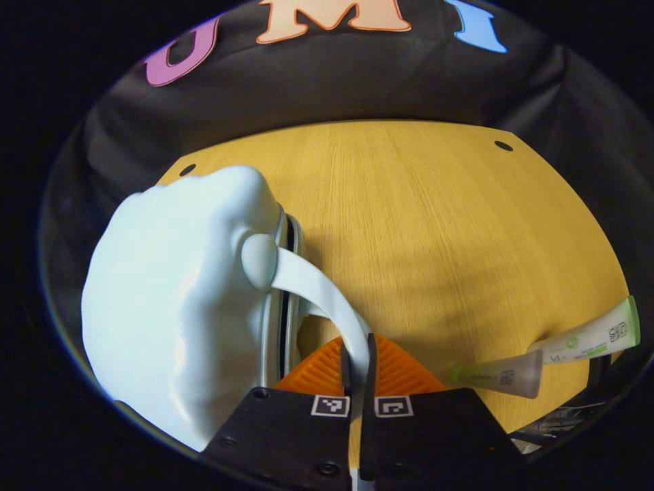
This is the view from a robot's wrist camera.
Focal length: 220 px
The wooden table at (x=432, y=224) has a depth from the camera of 0.242 m.
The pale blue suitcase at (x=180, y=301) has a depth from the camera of 0.099 m.
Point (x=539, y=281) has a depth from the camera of 0.169 m.
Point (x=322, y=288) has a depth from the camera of 0.132 m.
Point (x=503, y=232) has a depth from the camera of 0.217 m.
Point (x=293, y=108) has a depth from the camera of 0.447 m.
